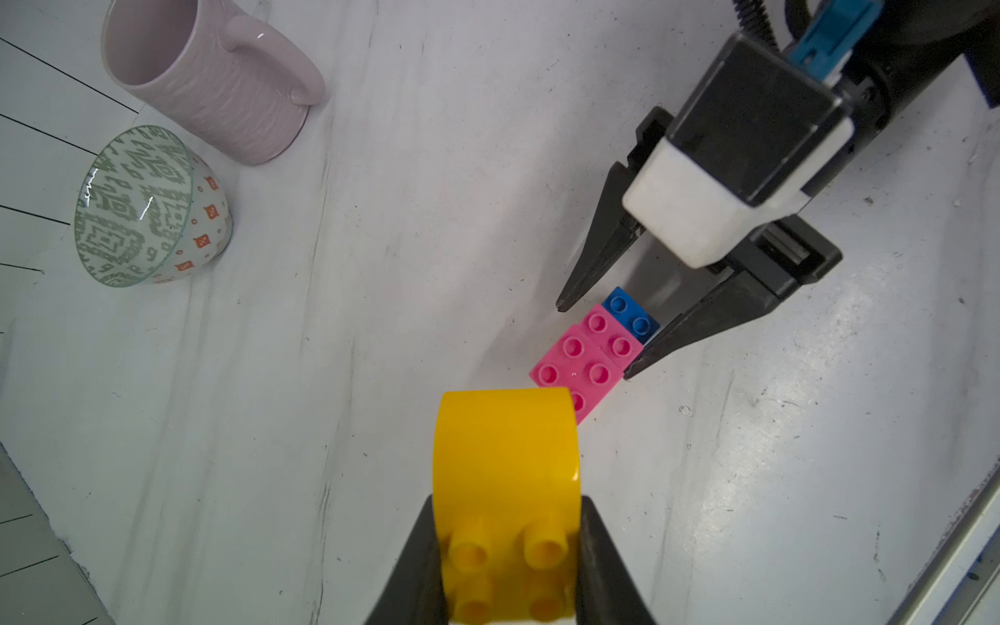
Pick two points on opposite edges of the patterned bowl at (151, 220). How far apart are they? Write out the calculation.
Real span ≈ 11.6 cm
Edge pixels: (123, 133), (168, 280)
Span in pixels = √((168 - 123)² + (280 - 133)²) = 154 px
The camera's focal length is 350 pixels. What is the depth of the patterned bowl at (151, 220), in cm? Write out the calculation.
Depth = focal length × real span / span in pixels = 350 × 11.6 / 154 = 26.4 cm
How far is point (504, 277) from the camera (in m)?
0.24
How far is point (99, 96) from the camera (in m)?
0.33
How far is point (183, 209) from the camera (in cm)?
29.1
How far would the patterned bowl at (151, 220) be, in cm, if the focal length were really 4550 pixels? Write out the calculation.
Depth = focal length × real span / span in pixels = 4550 × 11.6 / 154 = 342.7 cm
